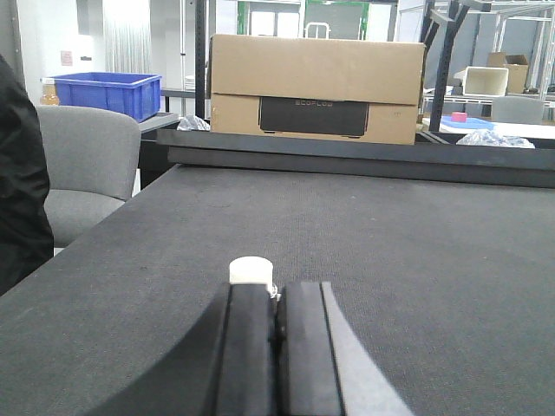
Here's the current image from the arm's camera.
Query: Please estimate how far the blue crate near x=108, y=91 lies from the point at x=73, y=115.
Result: About 12.2 inches.
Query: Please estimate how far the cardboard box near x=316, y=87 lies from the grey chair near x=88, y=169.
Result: About 25.5 inches.
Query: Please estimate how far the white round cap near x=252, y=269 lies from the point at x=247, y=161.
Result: About 25.1 inches.
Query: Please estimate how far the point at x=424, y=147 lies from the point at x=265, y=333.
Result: About 36.1 inches.
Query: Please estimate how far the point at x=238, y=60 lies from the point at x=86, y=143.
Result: About 19.6 inches.
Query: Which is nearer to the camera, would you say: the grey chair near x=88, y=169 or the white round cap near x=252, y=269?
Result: The white round cap.
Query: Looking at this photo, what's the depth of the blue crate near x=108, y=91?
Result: About 55.3 inches.
